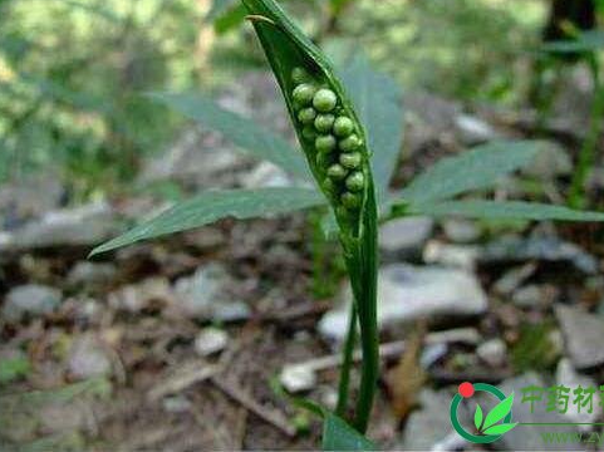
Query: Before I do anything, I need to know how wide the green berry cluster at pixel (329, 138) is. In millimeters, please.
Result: 9 mm
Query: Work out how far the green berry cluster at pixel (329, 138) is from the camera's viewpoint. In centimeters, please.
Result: 20.3 cm
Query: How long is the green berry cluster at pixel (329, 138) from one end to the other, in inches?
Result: 1.1 in
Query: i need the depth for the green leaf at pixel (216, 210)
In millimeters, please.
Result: 219 mm
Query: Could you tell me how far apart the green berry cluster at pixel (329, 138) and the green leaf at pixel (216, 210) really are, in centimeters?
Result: 3.2 cm
